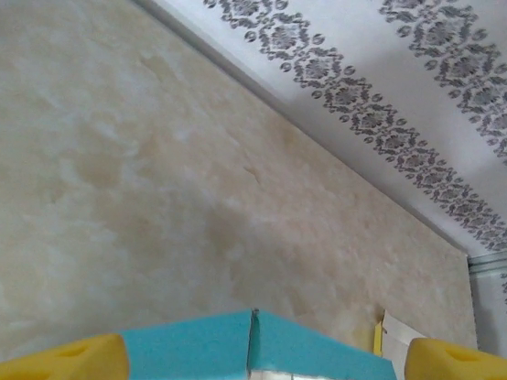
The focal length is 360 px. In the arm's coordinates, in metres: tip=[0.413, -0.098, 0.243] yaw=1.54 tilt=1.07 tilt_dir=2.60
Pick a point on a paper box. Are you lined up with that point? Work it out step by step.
Paper box: at (236, 375)
Spot straight below the gripper: (47, 368)
Error right in the image: about 0.031 m
Error up in the image: about -0.004 m
Image right, in the arm's axes = (cos(yaw), sin(yaw)) = (cos(1.54), sin(1.54)) = (0.031, 1.000)
Image up, in the arm's axes = (-sin(yaw), cos(yaw)) = (-1.000, 0.031)
Move = error right * image right + error up * image up = 0.031 * (0.031, 1.000) + (-0.004) * (-1.000, 0.031) = (0.005, 0.031) m
New position = tip + move = (0.413, -0.098) + (0.005, 0.031) = (0.418, -0.067) m
Distance to move = sqrt(0.005^2 + 0.031^2) = 0.031 m
Lined up (within 0.02 m)? 0.031 >= 0.02, so no
